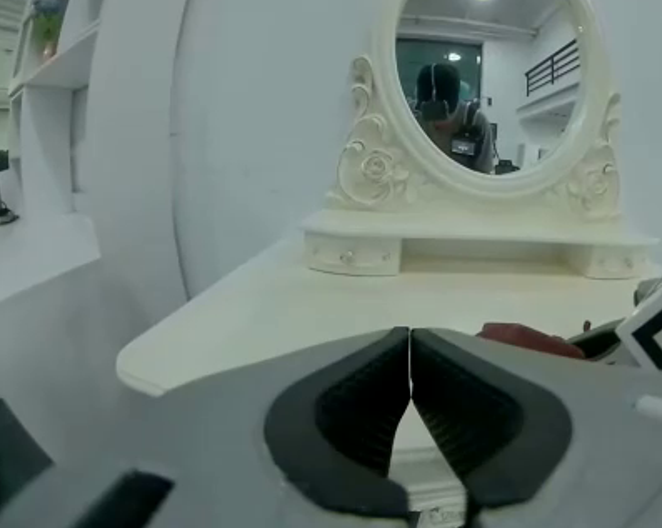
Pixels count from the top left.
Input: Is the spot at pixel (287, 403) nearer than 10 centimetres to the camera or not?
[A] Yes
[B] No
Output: A
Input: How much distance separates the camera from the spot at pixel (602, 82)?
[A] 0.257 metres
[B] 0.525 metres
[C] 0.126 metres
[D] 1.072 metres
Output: A
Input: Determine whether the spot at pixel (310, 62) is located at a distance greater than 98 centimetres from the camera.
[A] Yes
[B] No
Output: B
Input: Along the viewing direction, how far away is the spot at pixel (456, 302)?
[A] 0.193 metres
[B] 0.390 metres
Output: B
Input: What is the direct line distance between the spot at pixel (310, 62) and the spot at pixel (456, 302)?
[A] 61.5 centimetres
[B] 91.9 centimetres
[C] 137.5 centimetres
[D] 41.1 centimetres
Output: A
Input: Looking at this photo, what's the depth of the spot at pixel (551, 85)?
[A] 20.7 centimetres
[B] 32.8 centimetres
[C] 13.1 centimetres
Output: B
